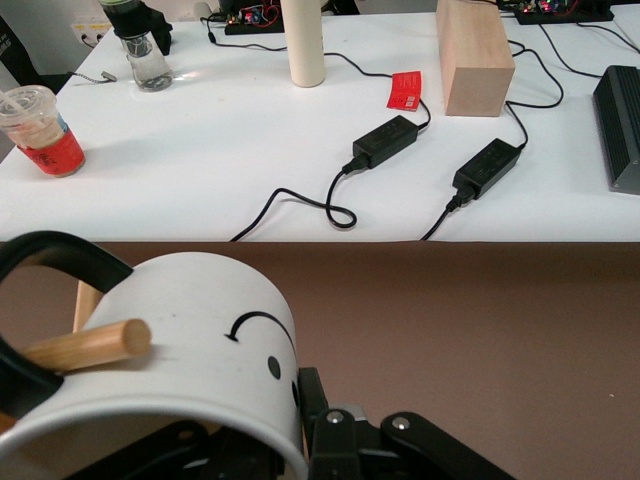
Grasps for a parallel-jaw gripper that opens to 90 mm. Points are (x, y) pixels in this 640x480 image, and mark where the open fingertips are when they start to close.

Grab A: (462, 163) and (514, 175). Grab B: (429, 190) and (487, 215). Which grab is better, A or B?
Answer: A

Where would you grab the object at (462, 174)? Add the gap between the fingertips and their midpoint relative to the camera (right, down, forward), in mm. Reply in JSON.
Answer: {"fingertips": [[460, 163], [502, 188]], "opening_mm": 77, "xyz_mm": [240, -105, 588]}

